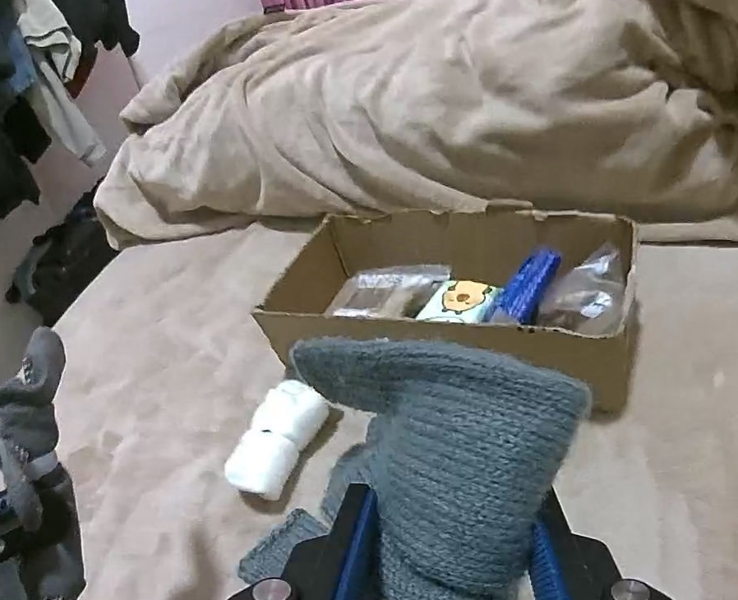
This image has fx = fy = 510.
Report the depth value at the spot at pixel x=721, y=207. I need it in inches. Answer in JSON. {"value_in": 14.5}
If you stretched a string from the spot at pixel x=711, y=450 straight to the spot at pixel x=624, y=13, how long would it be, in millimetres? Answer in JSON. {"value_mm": 354}
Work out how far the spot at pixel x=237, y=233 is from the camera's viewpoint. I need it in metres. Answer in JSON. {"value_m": 0.641}
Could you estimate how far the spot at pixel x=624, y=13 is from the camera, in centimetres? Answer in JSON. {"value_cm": 34.2}
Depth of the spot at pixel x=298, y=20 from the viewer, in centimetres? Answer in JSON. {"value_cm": 79.0}
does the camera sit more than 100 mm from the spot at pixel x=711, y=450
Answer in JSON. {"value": true}
